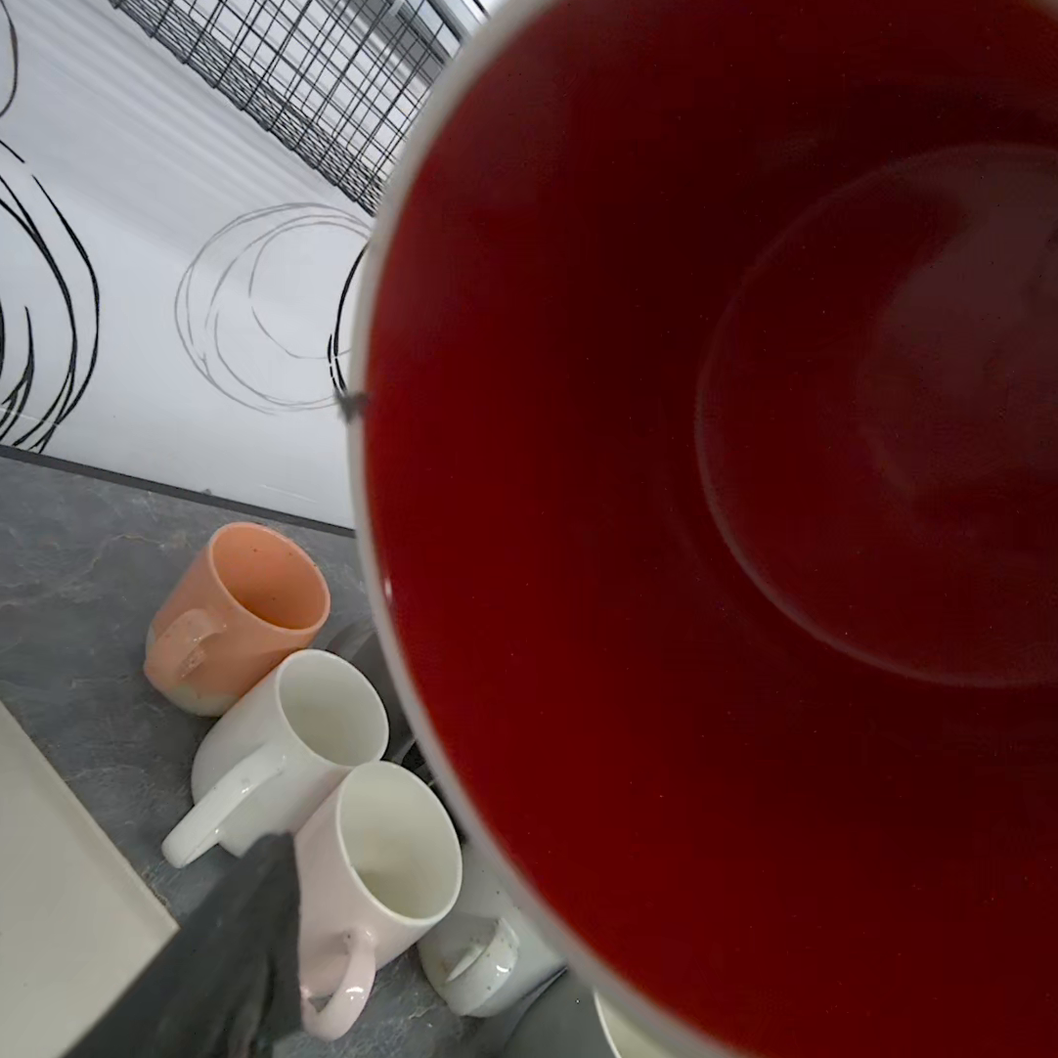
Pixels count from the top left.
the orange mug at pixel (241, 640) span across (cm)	8
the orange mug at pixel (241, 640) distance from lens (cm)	39
